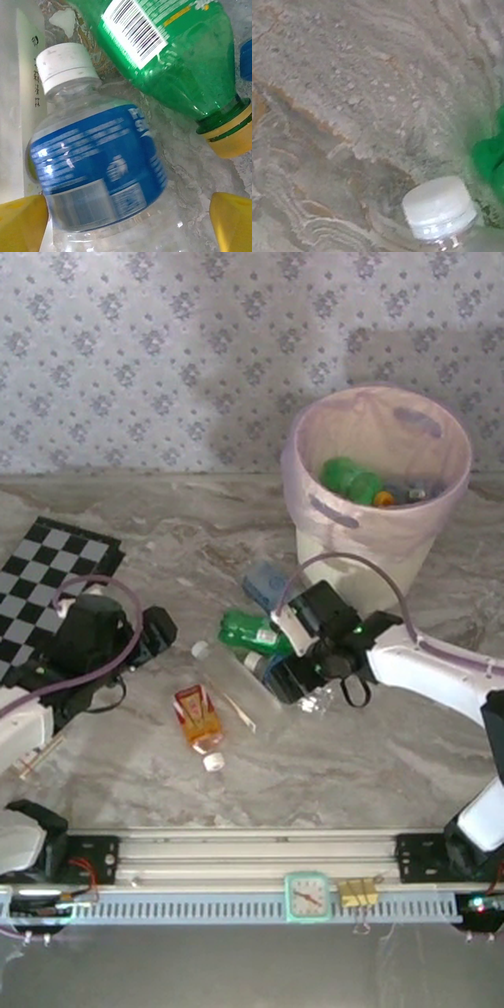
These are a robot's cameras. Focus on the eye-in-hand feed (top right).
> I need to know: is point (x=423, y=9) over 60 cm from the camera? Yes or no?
No.
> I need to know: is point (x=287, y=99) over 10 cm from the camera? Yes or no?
Yes.
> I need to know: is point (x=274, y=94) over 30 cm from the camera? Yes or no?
No.
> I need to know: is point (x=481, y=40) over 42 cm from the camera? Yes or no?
No.
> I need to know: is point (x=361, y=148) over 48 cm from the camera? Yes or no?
No.
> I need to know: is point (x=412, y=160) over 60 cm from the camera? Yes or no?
No.
